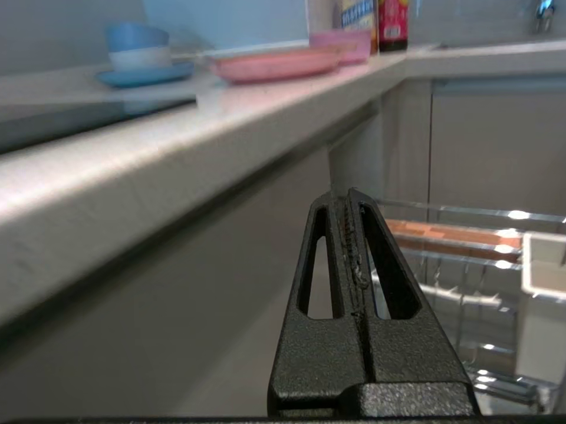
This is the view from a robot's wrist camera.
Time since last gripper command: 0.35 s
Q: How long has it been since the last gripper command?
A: It has been 0.35 seconds since the last gripper command.
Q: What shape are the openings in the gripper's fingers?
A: They are long and roughly triangular, narrowing toward the tips.
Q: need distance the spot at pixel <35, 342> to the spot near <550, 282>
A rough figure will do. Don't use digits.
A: Fifty-nine centimetres.
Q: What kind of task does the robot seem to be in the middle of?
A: Probably a kitchen chore
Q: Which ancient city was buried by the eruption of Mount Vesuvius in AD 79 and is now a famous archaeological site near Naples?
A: The city was Pompeii.
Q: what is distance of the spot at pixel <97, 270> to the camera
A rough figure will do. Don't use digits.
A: Twenty-four centimetres.
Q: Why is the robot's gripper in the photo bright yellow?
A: The gripper isn't yellow; it is black.
